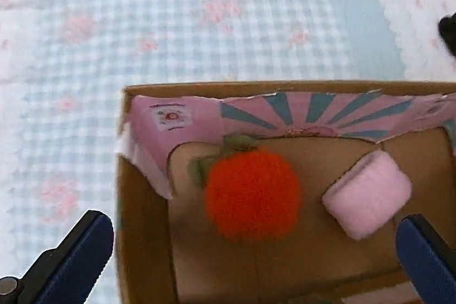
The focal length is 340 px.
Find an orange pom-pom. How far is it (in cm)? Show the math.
Position in the image: (254, 190)
Edge pixels: (205, 199), (300, 189)
Span in the image = √((300 − 205)² + (199 − 189)²) = 96 px
Actual span ≈ 7.0 cm
Distance = focal length × actual span ÷ span in the image = 340 × 7.0 ÷ 96 = 24.8 cm
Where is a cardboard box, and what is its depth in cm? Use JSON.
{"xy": [199, 292], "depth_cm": 25.2}
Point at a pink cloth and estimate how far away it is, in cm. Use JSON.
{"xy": [372, 190], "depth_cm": 26.2}
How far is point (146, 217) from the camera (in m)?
0.217
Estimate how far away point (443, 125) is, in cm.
31.2
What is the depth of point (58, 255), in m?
0.079
